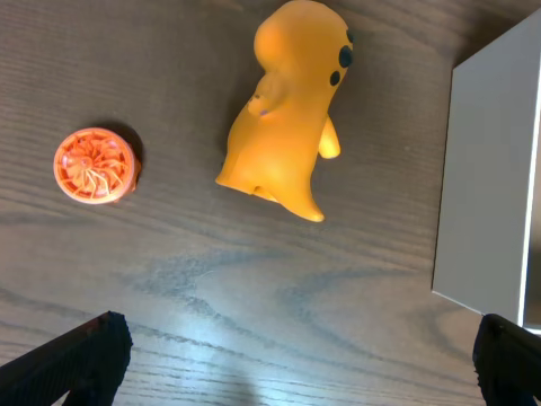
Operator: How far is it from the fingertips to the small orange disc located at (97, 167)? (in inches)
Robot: I estimate 8 inches.
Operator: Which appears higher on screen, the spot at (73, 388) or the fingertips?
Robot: In the picture, the fingertips appear higher than the spot at (73, 388).
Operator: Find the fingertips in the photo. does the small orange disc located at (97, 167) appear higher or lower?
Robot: The small orange disc located at (97, 167) is higher in the photo.
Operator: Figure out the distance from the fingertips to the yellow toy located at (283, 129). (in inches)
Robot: About 6 inches straight-line.
